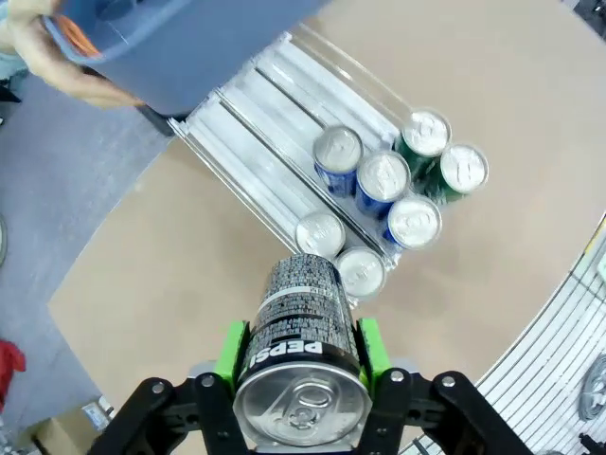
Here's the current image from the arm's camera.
**Question:** Compute the depth of the spot at pixel column 241, row 272 in camera coordinates. [cm]
**Answer:** Approximately 47.7 centimeters.

**Question:** Can you tell how far the spot at pixel column 168, row 248 is from the camera? [cm]
**Answer:** Approximately 49.6 centimeters.

**Question:** Can you measure the spot at pixel column 105, row 285 to the spot at pixel column 241, row 272? [cm]
**Answer:** Approximately 25.6 centimeters.

**Question:** What's nearer the camera in this picture, the spot at pixel column 105, row 285 or the spot at pixel column 418, row 431?
**Answer:** The spot at pixel column 418, row 431.

**Question:** I'd like the distance from the camera to the spot at pixel column 372, row 109. [cm]
**Answer:** Approximately 47.0 centimeters.

